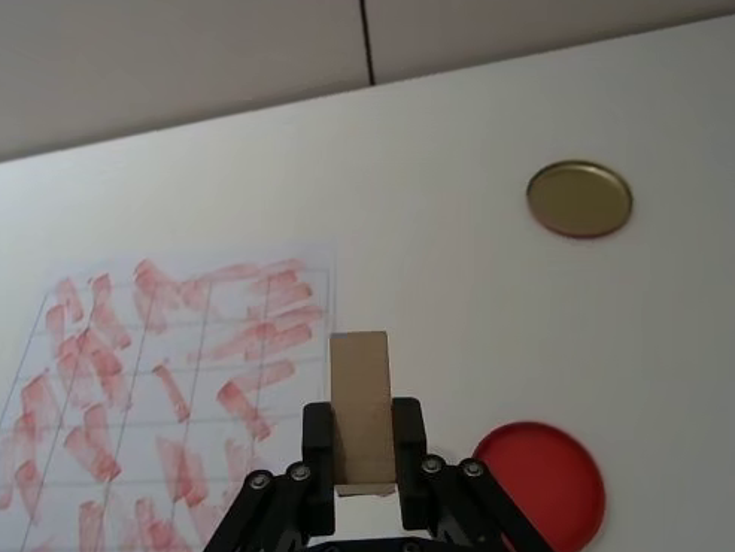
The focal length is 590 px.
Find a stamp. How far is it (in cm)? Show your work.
Pixel: (361, 393)
Opposite edges: (358, 331), (365, 492)
Apparent size = √((365 − 358)² + (492 − 331)²) = 161 px
Real size ≈ 4.2 cm
Depth = focal length × real size ÷ apparent size = 590 × 4.2 ÷ 161 = 15.4 cm
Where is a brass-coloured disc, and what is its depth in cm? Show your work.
Pixel: (579, 197)
Opposite edges: (527, 199), (632, 199)
Apparent size = 632 − 527 = 105 px
Real size ≈ 6.6 cm
Depth = focal length × real size ÷ apparent size = 590 × 6.6 ÷ 105 = 37.1 cm
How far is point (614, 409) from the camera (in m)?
0.303
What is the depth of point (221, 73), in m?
0.469
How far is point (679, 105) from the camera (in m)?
0.427
